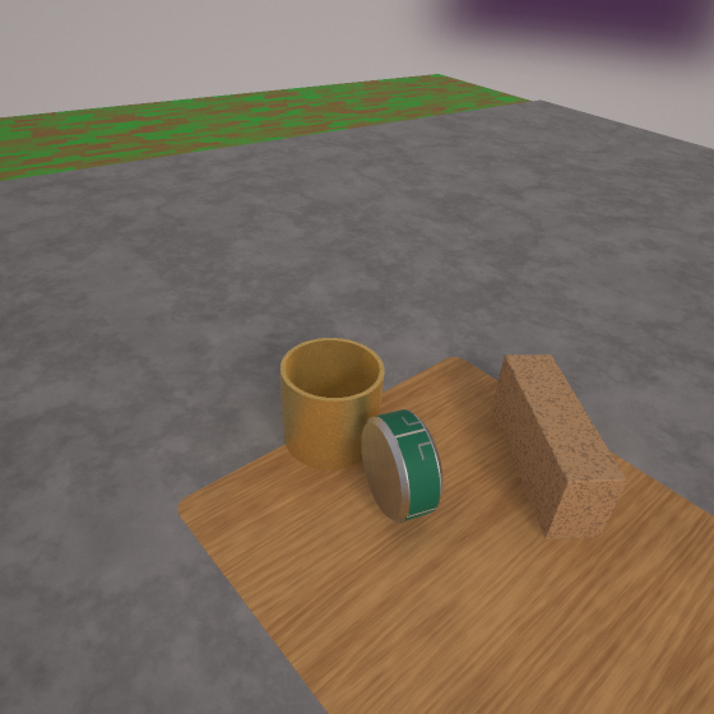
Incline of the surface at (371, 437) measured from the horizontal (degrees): 90
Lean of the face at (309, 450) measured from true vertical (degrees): 2
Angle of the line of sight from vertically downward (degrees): 54
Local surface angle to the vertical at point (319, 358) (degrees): 1
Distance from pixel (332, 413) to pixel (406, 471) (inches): 3.3
